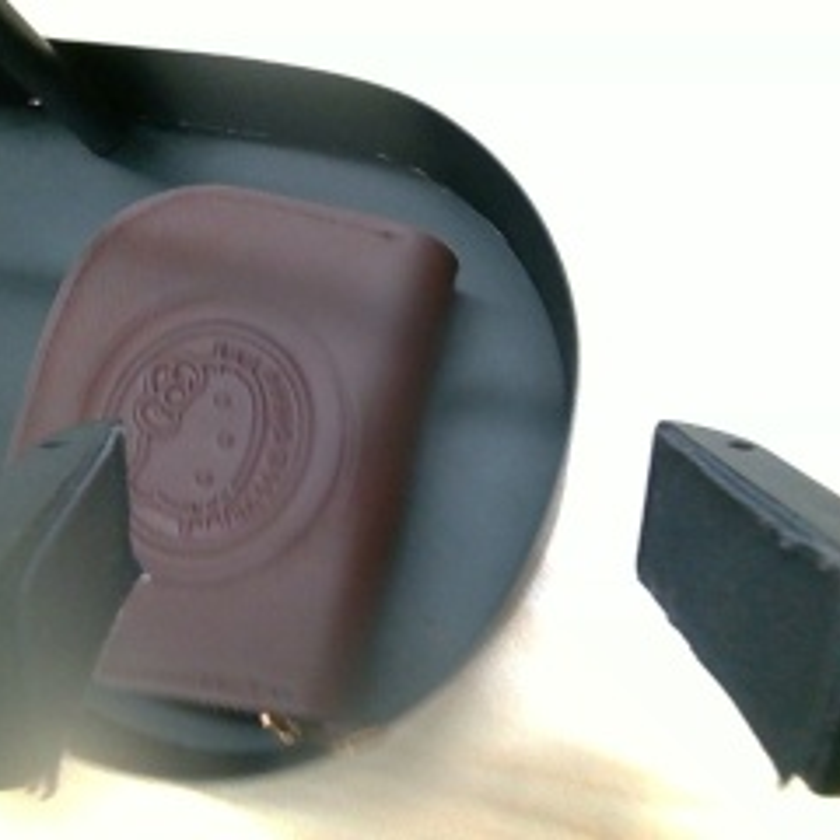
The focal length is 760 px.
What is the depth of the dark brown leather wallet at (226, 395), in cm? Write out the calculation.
Actual size ≈ 11.6 cm
Edges: (153, 696), (276, 196)
Apparent size = √((276 − 153)² + (696 − 196)²) = 515 px
Depth = focal length × actual size / apparent size = 760 × 11.6 / 515 = 17.1 cm
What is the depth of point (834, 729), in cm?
7.0
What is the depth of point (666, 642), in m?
0.146
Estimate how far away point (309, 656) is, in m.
0.156
